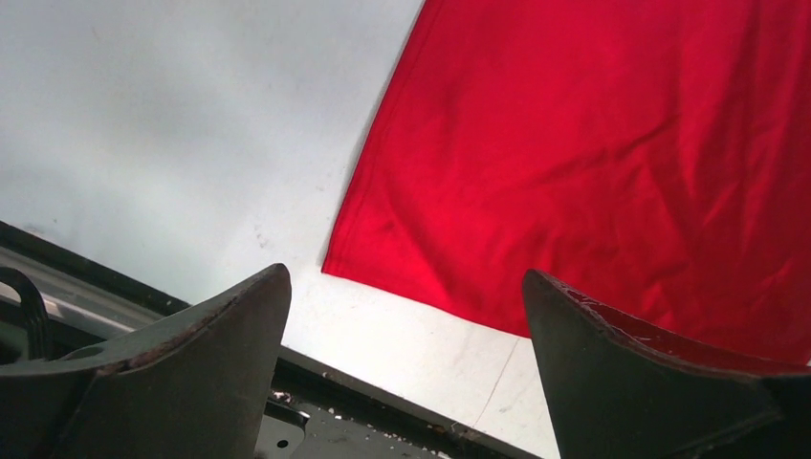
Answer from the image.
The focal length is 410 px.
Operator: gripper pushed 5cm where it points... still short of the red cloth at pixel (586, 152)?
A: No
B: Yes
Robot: B: Yes
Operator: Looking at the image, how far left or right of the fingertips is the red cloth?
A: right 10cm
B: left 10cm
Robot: A: right 10cm
